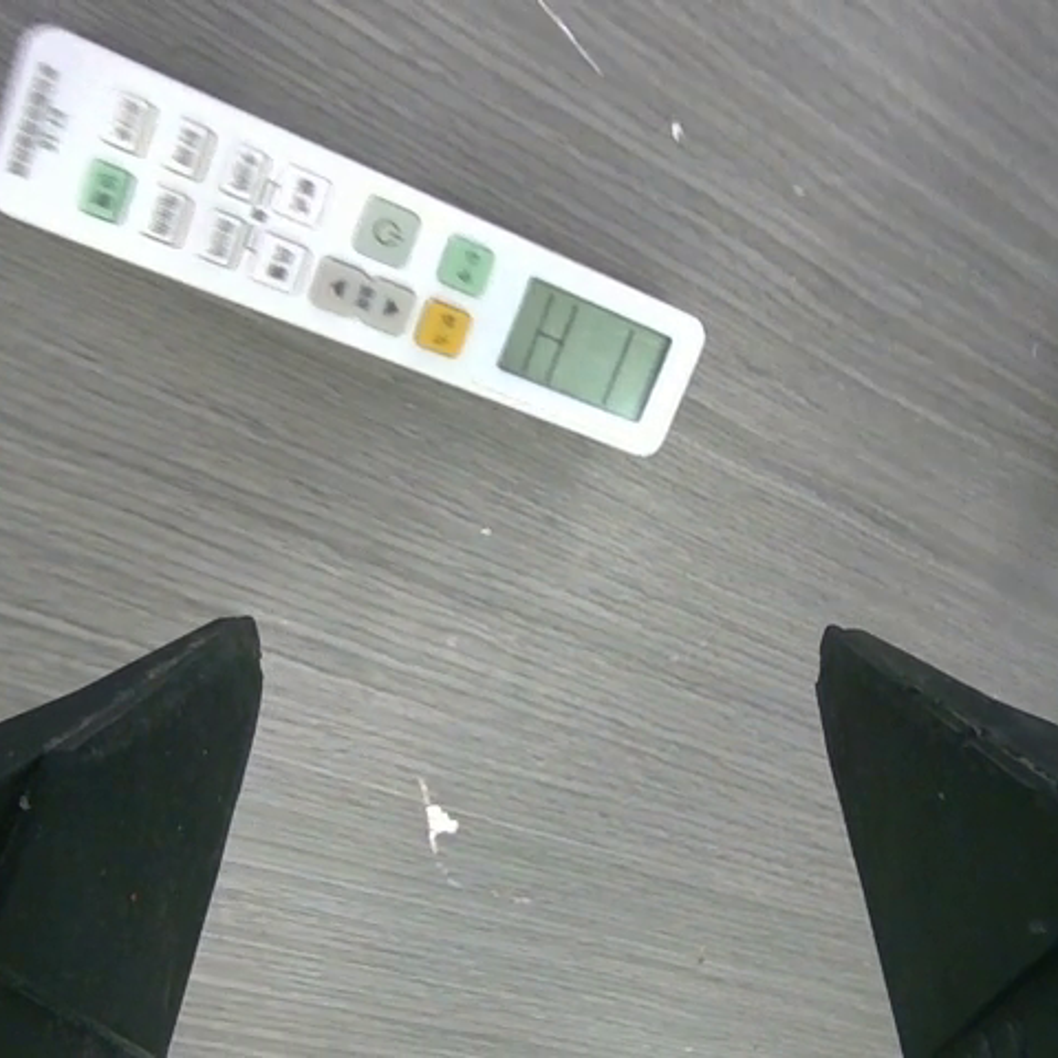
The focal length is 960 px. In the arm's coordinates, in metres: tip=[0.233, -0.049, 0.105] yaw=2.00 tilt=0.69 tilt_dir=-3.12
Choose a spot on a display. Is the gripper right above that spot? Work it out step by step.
Display: at (576, 351)
Where the gripper would land: (419, 518)
Offset right in the image ≈ 0.034 m
Offset up in the image ≈ 0.041 m
Image right, in the arm's axes = (cos(yaw), sin(yaw)) = (cos(2.00), sin(2.00)) = (-0.416, 0.909)
Image up, in the arm's axes = (-sin(yaw), cos(yaw)) = (-0.909, -0.416)
Move = offset right × image right + offset up × image up = 0.034 × (-0.416, 0.909) + 0.041 × (-0.909, -0.416) = (-0.051, 0.014) m
Target = tip + move = (0.233, -0.049) + (-0.051, 0.014) = (0.182, -0.035) m
Distance to move = √((-0.051)² + 0.014²) = 0.053 m
Lined up (within 0.02 m)? 0.053 ≥ 0.02, so no
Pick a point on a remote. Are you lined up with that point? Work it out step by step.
Remote: at (135, 166)
Where the gripper would land: (419, 518)
Offset right in the image ≈ -0.056 m
Offset up in the image ≈ 0.077 m
Image right, in the arm's axes = (cos(yaw), sin(yaw)) = (cos(2.00), sin(2.00)) = (-0.416, 0.909)
Image up, in the arm's axes = (-sin(yaw), cos(yaw)) = (-0.909, -0.416)
Move = offset right × image right + offset up × image up = -0.056 × (-0.416, 0.909) + 0.077 × (-0.909, -0.416) = (-0.047, -0.083) m
Target = tip + move = (0.233, -0.049) + (-0.047, -0.083) = (0.186, -0.132) m
Distance to move = √((-0.047)² + (-0.083)²) = 0.095 m
Lined up (within 0.02 m)? 0.095 ≥ 0.02, so no
